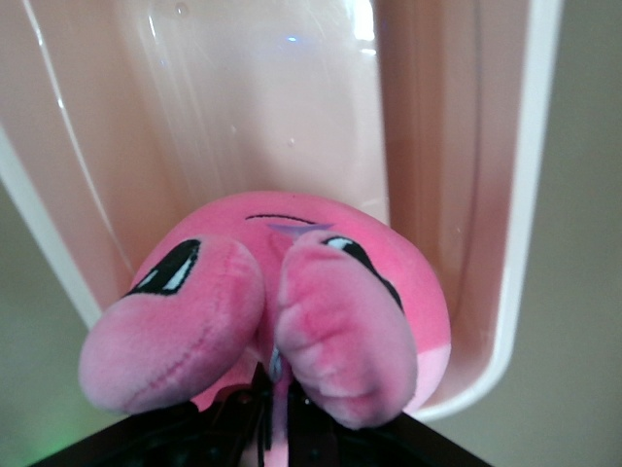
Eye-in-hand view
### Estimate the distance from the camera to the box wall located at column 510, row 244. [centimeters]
19.7 cm.

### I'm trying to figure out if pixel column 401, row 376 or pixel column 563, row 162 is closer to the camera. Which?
Pixel column 401, row 376.

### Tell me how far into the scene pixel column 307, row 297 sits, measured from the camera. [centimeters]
10.7 cm.

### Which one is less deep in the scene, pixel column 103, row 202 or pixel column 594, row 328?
Pixel column 103, row 202.

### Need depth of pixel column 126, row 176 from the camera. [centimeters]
24.3 cm.

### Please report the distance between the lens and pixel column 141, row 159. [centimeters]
26.3 cm.

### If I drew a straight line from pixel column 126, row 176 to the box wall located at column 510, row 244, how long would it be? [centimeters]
23.4 cm.

